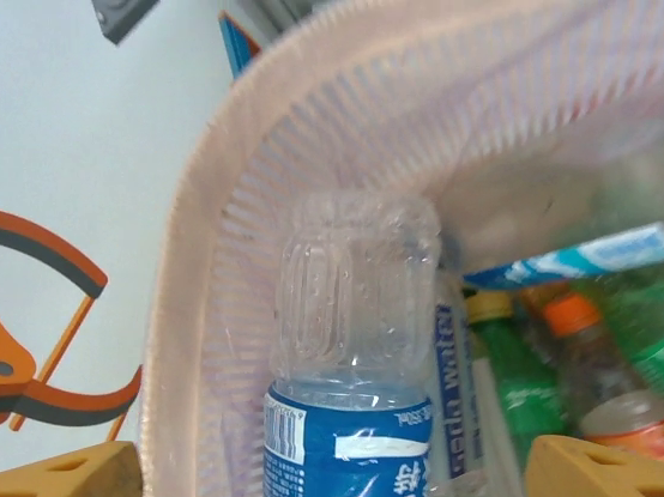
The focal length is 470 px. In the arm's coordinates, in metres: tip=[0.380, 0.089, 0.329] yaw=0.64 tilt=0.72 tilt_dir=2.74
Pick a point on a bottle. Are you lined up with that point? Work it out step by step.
Bottle: at (346, 410)
Going straight down, the gripper lands at: (428, 419)
Offset right in the picture ≈ -0.021 m
Offset up in the picture ≈ 0.005 m
Picture right, in the arm's axes = (cos(yaw), sin(yaw)) = (cos(0.64), sin(0.64)) = (0.802, 0.597)
Picture up, in the arm's axes = (-sin(yaw), cos(yaw)) = (-0.597, 0.802)
Move = offset right × picture right + offset up × picture up = -0.021 × (0.802, 0.597) + 0.005 × (-0.597, 0.802) = (-0.020, -0.009) m
Goal = tip + move = (0.380, 0.089) + (-0.020, -0.009) = (0.360, 0.080) m
Length of the move = √((-0.020)² + (-0.009)²) = 0.022 m
Lined up (within 0.02 m)? 0.022 ≥ 0.02, so no
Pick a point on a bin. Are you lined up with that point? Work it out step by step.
Bin: at (490, 108)
Going straight down, the gripper lands at: (428, 419)
Offset right in the picture ≈ 0.029 m
Offset up in the picture ≈ 0.113 m
Picture right, in the arm's axes = (cos(yaw), sin(yaw)) = (cos(0.64), sin(0.64)) = (0.802, 0.597)
Picture up, in the arm's axes = (-sin(yaw), cos(yaw)) = (-0.597, 0.802)
Move = offset right × picture right + offset up × picture up = 0.029 × (0.802, 0.597) + 0.113 × (-0.597, 0.802) = (-0.044, 0.108) m
Goal = tip + move = (0.380, 0.089) + (-0.044, 0.108) = (0.336, 0.197) m
Length of the move = √((-0.044)² + 0.108²) = 0.117 m
Lined up (within 0.02 m)? 0.117 ≥ 0.02, so no
